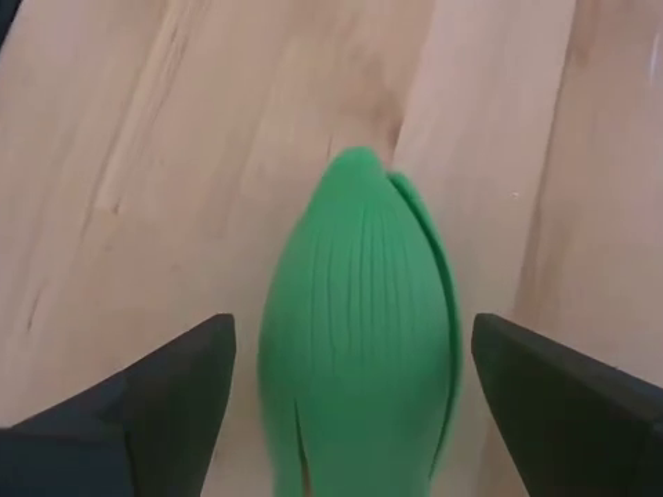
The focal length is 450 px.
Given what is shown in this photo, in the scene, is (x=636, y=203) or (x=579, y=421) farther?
(x=636, y=203)

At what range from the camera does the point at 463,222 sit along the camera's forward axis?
0.14m

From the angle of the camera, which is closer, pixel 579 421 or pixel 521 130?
pixel 579 421

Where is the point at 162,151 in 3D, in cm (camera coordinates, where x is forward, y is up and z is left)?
(14.8, 3.2, 5.6)

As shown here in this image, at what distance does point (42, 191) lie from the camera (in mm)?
147

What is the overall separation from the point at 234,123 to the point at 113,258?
5.9 centimetres

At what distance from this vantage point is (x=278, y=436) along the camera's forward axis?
3.93 inches

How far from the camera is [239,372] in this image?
0.13 metres

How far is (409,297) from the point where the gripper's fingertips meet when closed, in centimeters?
1.6

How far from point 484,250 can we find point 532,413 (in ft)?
0.20

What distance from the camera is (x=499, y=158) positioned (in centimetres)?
14.2

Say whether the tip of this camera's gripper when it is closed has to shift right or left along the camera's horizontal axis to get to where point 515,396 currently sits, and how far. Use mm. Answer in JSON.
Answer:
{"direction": "right", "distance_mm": 29}

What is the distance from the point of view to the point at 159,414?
0.07m

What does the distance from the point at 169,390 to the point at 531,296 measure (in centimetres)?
10.6

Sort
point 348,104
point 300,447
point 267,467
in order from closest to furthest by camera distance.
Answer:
point 300,447, point 267,467, point 348,104

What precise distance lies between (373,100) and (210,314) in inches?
3.41

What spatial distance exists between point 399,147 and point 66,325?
119 millimetres

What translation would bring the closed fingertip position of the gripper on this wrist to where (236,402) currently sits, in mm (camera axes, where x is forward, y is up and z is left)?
(20, -26, 35)

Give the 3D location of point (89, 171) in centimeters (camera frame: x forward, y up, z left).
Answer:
(14.8, 2.6, 8.1)

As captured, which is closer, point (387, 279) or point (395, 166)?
point (387, 279)

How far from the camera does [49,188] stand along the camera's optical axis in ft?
0.48

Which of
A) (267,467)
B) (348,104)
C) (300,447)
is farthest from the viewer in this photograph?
(348,104)

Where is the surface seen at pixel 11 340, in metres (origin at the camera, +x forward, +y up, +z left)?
(0.136, -0.029, 0.100)

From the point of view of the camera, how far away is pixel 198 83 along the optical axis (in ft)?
0.50

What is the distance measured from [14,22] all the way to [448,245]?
6.93 inches

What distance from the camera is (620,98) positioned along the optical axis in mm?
145

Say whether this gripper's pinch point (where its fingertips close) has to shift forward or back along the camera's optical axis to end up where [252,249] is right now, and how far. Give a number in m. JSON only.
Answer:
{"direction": "forward", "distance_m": 0.030}
